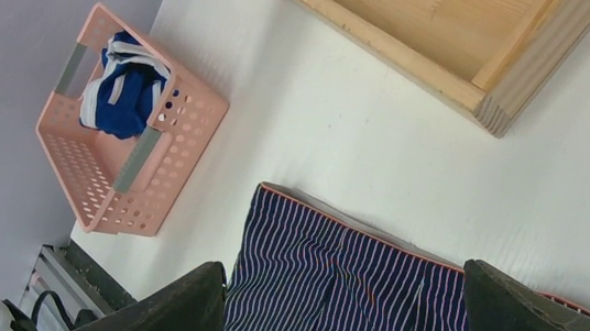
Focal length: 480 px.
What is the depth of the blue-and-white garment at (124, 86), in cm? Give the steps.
Physical size ≈ 11.5 cm
Endpoints: (105, 131), (142, 47)
Size in pixels = √((142 − 105)² + (131 − 47)²) = 92 px
Depth = focal length × physical size ÷ size in pixels = 480 × 11.5 ÷ 92 = 60.0 cm
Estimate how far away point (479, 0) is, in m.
0.37
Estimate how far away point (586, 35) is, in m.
0.32
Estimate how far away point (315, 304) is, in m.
0.40
